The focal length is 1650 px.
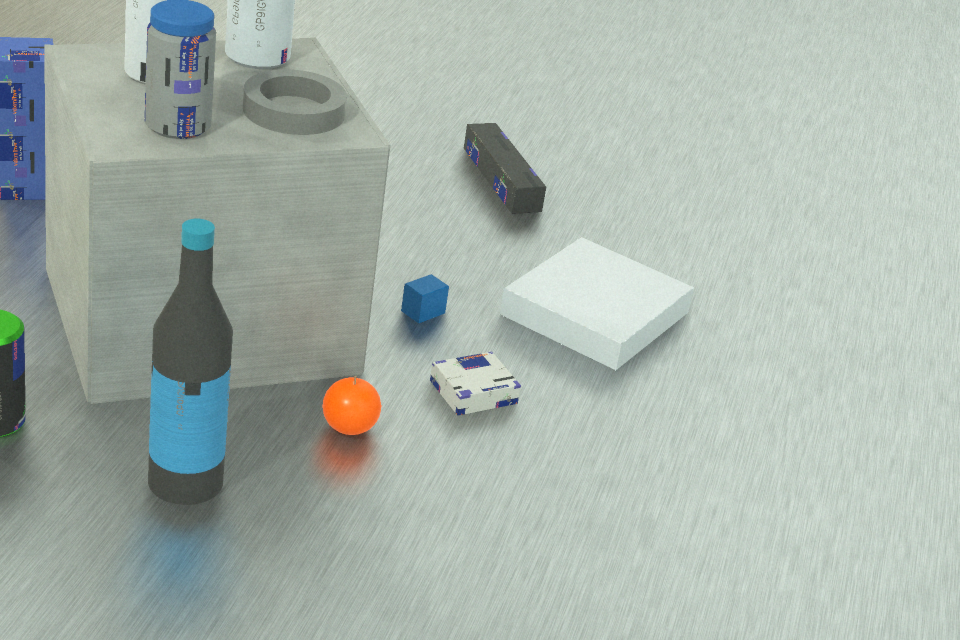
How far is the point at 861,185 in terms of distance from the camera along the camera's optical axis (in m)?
2.488

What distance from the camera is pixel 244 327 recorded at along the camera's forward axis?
1794 mm

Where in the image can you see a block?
[424,298]

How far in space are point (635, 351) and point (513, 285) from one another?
0.559 ft

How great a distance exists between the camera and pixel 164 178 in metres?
1.658

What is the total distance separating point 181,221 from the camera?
5.553 feet

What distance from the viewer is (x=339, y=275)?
180.3 cm

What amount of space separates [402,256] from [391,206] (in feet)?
0.431

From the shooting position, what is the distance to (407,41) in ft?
8.904

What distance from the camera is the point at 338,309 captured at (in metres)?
1.827

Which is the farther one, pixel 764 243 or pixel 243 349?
pixel 764 243

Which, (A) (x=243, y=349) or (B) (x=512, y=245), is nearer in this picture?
(A) (x=243, y=349)

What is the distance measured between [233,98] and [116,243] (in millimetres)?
218

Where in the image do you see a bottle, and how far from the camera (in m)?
(190, 379), 1.574 m

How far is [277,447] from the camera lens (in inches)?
69.12

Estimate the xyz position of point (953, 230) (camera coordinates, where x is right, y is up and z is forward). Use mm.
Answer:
(690, 130, 2402)

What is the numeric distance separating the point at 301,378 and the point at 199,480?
24.9cm

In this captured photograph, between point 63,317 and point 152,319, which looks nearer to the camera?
point 152,319

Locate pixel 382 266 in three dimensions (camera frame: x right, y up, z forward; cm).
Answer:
(-12.4, 6.8, 209.9)
